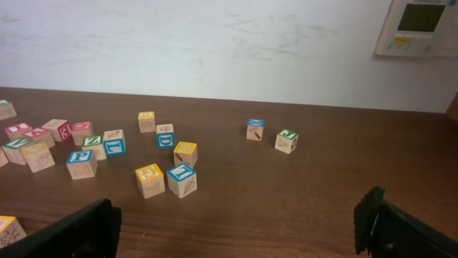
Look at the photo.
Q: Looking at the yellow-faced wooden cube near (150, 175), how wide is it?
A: about 1.3in
